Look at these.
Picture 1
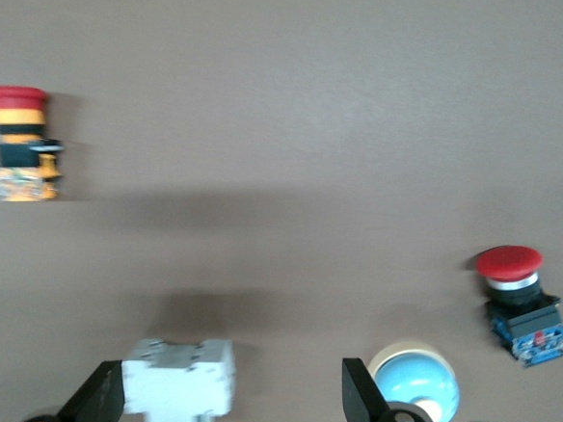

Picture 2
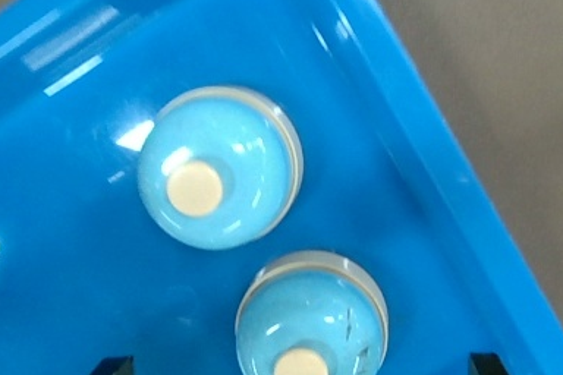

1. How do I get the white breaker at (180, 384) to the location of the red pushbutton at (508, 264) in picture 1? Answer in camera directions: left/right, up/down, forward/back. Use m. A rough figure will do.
right 0.22 m, up 0.09 m, back 0.02 m
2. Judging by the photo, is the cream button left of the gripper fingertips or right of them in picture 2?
left
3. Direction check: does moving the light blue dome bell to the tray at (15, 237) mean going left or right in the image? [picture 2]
left
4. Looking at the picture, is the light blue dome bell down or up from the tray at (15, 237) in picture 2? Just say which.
up
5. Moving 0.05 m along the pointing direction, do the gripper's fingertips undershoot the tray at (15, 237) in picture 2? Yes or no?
yes
